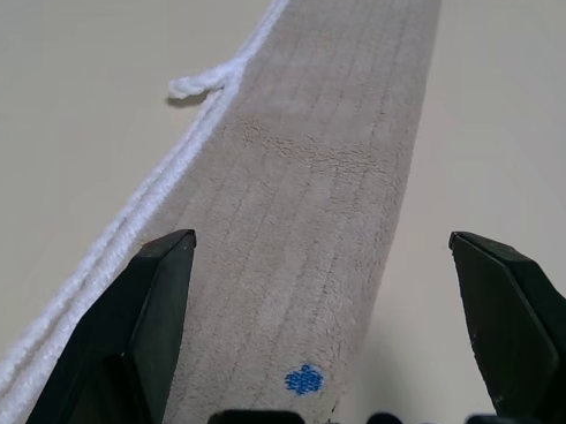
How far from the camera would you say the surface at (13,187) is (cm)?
About 23.6 cm.
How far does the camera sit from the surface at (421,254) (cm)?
About 19.8 cm.
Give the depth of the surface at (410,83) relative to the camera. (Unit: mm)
About 266 mm.
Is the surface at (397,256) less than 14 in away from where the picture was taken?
Yes.
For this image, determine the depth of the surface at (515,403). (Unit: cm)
About 8.5 cm.
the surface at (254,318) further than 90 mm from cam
Yes.
